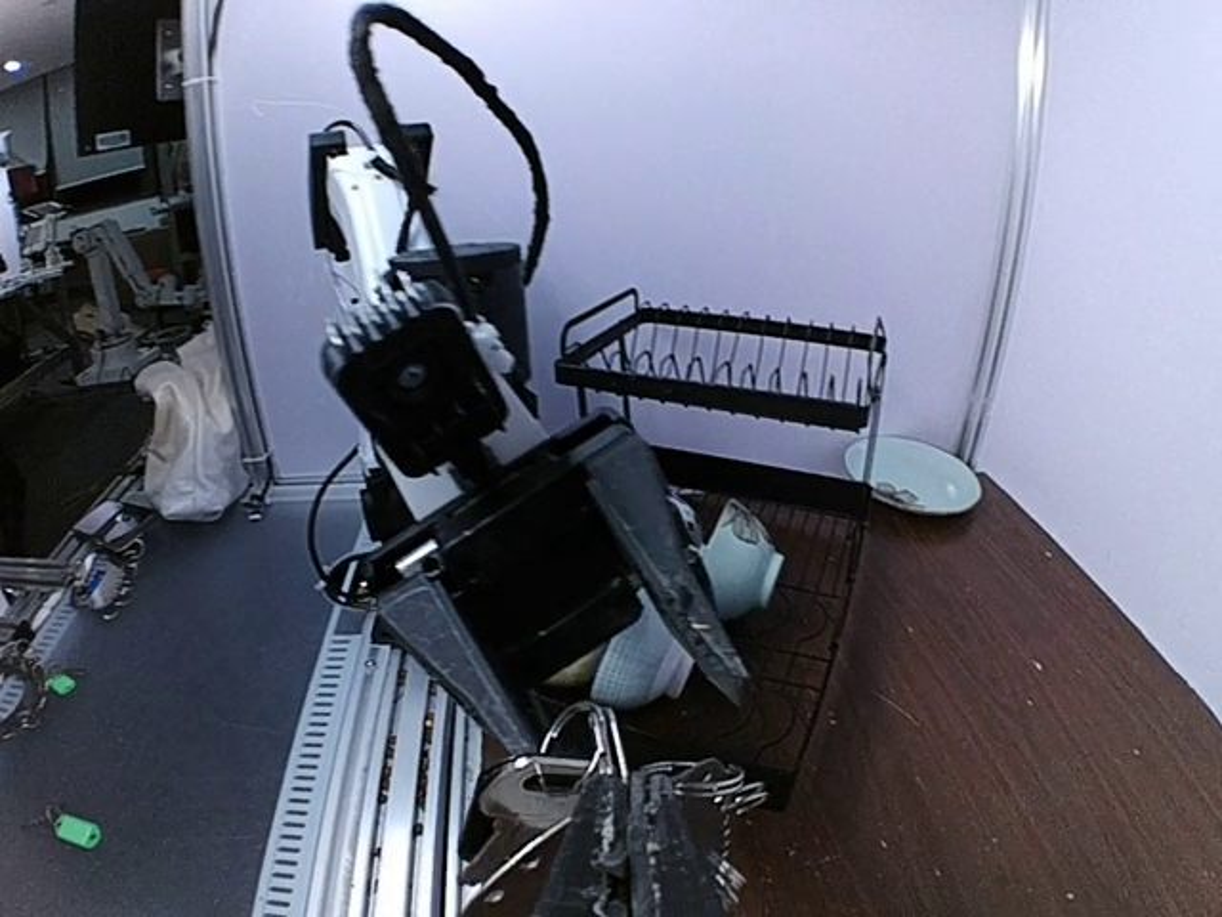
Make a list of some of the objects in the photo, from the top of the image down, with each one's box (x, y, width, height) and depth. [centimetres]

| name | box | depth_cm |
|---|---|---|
| black dish rack | [556, 290, 330, 518] | 80.0 |
| white plastic bag | [136, 329, 112, 193] | 66.2 |
| light green plate | [844, 437, 137, 79] | 83.2 |

